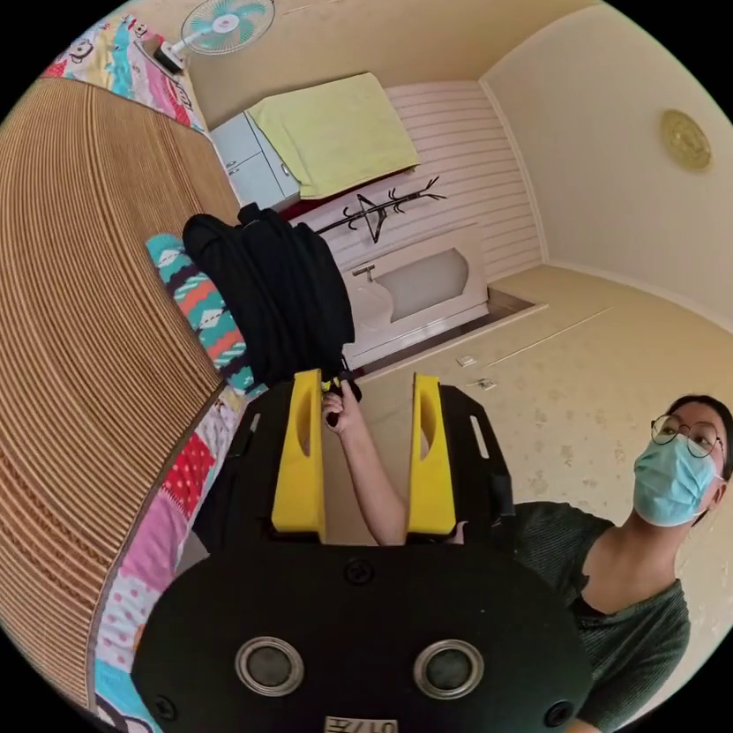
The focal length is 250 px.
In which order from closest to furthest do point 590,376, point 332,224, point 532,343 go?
point 590,376
point 532,343
point 332,224

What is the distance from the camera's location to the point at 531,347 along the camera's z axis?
1.490 m

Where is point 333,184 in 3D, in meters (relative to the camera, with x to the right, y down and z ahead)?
(-0.335, -1.824, 2.109)

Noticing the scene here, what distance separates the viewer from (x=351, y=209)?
2.484 meters

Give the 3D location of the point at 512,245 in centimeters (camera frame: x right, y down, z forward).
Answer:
(190.6, -161.6, 272.9)

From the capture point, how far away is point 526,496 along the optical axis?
2.439 feet

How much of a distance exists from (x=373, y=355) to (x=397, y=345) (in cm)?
34.1

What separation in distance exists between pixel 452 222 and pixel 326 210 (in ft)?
4.876

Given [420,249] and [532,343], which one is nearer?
[532,343]

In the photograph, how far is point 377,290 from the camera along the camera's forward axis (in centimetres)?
286.5

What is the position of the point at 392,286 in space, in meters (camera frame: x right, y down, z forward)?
(0.299, -0.954, 2.861)

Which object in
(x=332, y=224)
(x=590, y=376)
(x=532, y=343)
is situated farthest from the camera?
(x=332, y=224)

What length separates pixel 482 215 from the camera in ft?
8.418

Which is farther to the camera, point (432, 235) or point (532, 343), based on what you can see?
point (432, 235)

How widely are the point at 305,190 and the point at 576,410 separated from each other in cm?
270.6

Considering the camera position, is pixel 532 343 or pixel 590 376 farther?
pixel 532 343

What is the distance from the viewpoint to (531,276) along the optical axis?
2.563 m

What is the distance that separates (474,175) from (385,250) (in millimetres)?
1532

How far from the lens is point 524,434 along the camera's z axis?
0.988 meters

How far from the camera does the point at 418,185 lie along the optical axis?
7.935ft

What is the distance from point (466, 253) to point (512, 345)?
1662 mm

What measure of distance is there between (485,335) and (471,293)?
131.5 centimetres

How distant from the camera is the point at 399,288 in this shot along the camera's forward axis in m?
2.879
